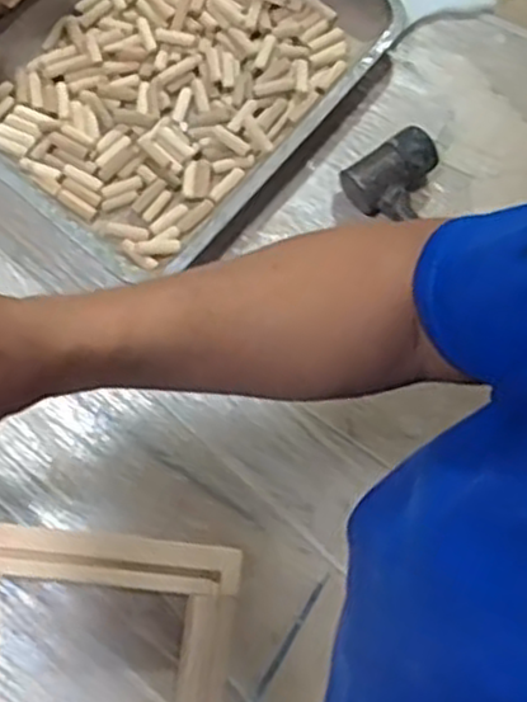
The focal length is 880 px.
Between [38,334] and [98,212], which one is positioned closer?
[38,334]

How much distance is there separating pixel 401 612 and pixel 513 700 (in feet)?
0.42

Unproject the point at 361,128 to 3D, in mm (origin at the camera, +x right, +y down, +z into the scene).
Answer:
(94, -215, 829)

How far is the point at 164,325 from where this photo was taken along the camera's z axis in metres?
0.39

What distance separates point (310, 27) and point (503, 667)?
68.3 cm

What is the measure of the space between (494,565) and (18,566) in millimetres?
421

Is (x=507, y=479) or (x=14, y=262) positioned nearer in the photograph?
(x=507, y=479)

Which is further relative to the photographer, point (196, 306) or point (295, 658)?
point (295, 658)

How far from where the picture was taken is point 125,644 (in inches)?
27.97

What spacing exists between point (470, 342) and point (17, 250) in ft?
1.58

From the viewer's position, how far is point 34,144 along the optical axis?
78.5cm

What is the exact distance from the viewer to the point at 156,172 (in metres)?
0.79

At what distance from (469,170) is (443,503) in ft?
1.66

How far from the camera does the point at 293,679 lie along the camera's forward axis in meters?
0.72

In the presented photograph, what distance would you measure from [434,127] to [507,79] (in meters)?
0.10

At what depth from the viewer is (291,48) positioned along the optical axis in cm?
82.0

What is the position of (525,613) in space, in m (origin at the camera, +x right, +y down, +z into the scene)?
(0.083, 0.083, 0.302)

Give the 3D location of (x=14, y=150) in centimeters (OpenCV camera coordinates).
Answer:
(-23.0, -18.5, 78.3)

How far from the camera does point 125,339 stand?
0.38 m

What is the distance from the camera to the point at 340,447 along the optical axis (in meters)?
0.76

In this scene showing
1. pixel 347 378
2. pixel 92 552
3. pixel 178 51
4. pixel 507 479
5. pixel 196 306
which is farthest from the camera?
pixel 178 51

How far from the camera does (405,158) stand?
0.78 m

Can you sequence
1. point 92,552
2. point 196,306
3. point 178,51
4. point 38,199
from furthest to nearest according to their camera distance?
point 178,51 > point 38,199 > point 92,552 > point 196,306
